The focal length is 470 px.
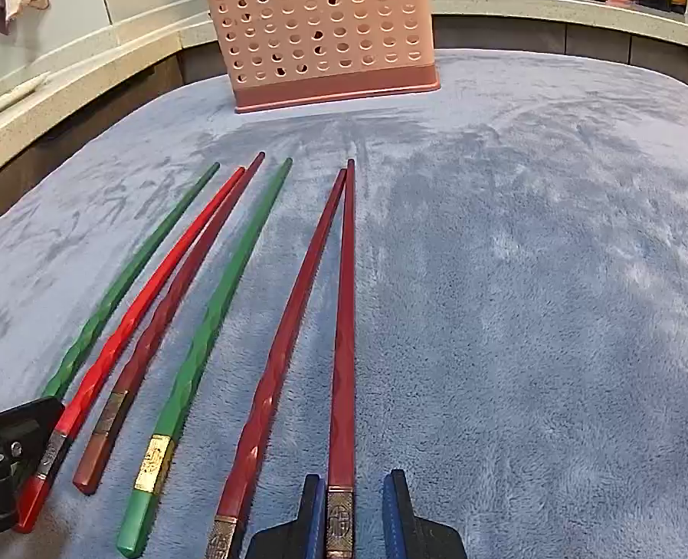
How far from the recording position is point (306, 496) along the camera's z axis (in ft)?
0.34

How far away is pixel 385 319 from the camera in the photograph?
6.55 inches

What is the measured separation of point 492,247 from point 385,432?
96 millimetres

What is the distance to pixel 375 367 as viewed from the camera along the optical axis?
15.0 centimetres

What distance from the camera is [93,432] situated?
5.53 inches

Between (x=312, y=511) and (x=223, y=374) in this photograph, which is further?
(x=223, y=374)

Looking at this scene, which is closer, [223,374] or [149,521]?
[149,521]

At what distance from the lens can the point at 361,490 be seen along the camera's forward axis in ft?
0.38

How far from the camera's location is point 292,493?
11.9cm

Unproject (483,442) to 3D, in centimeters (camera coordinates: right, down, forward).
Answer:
(3.9, 4.4, 12.1)

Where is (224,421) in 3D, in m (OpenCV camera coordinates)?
(-0.038, 0.044, 0.142)

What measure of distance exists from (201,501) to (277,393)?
4.2 cm

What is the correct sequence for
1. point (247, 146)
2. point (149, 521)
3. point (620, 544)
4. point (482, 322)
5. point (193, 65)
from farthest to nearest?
1. point (193, 65)
2. point (247, 146)
3. point (482, 322)
4. point (149, 521)
5. point (620, 544)

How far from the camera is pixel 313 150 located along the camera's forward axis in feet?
0.99

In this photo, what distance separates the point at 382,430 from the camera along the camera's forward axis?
0.428 feet

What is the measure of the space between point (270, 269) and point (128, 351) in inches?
2.72

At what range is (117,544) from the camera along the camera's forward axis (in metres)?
0.11

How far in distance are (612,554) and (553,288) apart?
10.0 centimetres

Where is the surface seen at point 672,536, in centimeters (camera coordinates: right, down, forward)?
(8.5, 6.1, 8.6)

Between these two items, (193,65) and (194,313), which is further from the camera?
(193,65)

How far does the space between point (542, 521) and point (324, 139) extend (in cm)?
27.2

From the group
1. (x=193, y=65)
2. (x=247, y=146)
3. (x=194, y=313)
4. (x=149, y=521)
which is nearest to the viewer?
(x=149, y=521)

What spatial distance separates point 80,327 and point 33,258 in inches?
4.71
